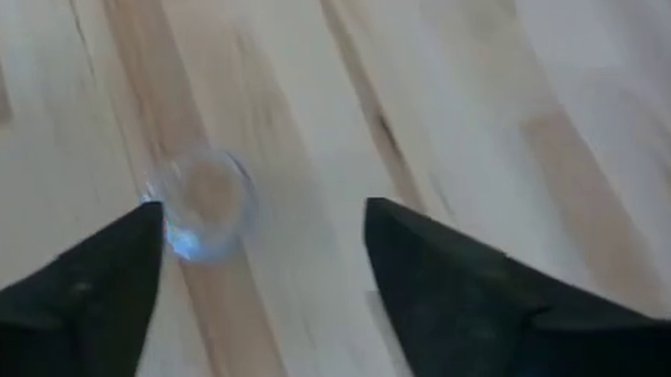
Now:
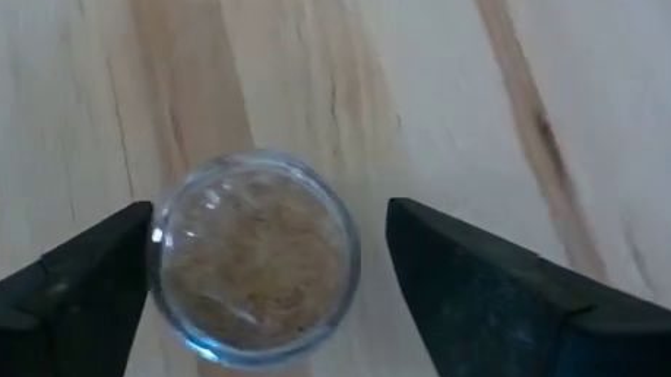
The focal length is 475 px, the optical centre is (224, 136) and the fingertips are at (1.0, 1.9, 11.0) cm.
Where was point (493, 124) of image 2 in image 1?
[353, 124]
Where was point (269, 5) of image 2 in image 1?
[213, 62]
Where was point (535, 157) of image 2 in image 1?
[379, 141]
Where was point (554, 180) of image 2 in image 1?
[392, 155]
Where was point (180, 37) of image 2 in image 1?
[157, 87]
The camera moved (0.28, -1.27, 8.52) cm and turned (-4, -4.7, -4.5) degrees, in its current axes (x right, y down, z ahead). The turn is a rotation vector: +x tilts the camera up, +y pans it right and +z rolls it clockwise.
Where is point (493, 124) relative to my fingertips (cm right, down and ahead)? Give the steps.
Same point in image 1: (353, 124)
Lens distortion: small
Corrected for the turn = (353, 124) rotated by (4, 4.7, 4.5) degrees = (398, 102)
Parallax in x = 398 - 493 = -95 px
Pixels from centre = 398 - 224 = 174 px
Depth = (focal length * move right - pixels from centre * move ahead) / parallax = (475 * 0.28 - 174 * 8.52) / (-95) = (133 - 1482.48) / (-95) = -1349.48 / (-95) = 14.2 cm
Right of the camera = (x - centre x) * depth / focal length = (493 - 224) * 14.2 / 475 = 8.0 cm
Down from the camera = (y - centre y) * depth / focal length = (124 - 136) * 14.2 / 475 = -0.4 cm
Offset = (right, down, depth) - fingertips = (8.0, -0.4, 14.2) - (1.0, 1.9, 11.0) = (7.0, -2.3, 3.2) cm
Would the fingertips close on that exact spot? no
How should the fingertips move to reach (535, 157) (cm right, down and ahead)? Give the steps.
Same point in image 1: (379, 141)
Lens distortion: small
Corrected for the turn = (379, 141) rotated by (4, 4.7, 4.5) degrees = (424, 122)
Parallax in x = 424 - 535 = -111 px
Pixels from centre = 424 - 224 = 200 px
Depth = (focal length * move right - pixels from centre * move ahead) / parallax = (475 * 0.28 - 200 * 8.52) / (-111) = (133 - 1704) / (-111) = -1571 / (-111) = 14.2 cm
Right of the camera ~ 9.5 cm
Down from the camera ~ 0.6 cm
Offset = (right, down, depth) - fingertips = (9.5, 0.6, 14.2) - (1.0, 1.9, 11.0) = (8.5, -1.3, 3.2) cm
Would the fingertips close on that exact spot? no
